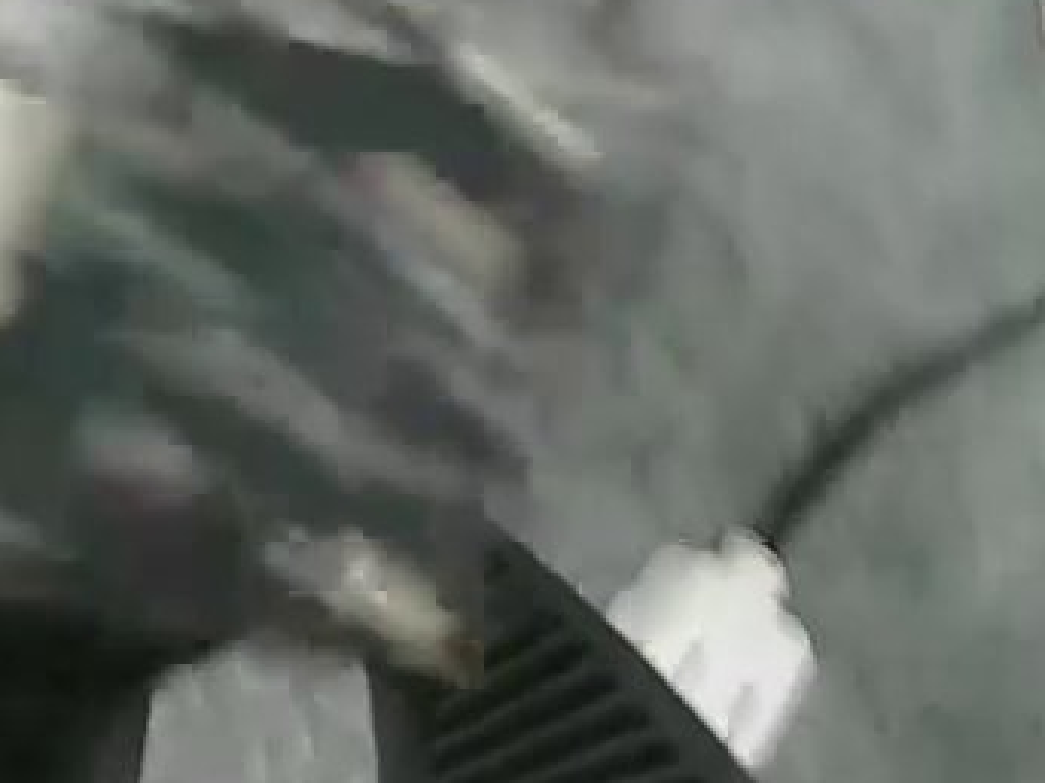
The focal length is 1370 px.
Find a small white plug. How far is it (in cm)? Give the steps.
Pixel: (708, 616)
Edge pixels: (659, 553), (797, 703)
Size in the image = sqrt((797 - 659)^2 + (703 - 553)^2) = 204 px
True size ≈ 3.9 cm
Distance from the camera = focal length * true size / size in the image = 1370 * 3.9 / 204 = 26.2 cm
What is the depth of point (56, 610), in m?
0.10
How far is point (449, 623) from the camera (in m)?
0.10
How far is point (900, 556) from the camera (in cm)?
25.8
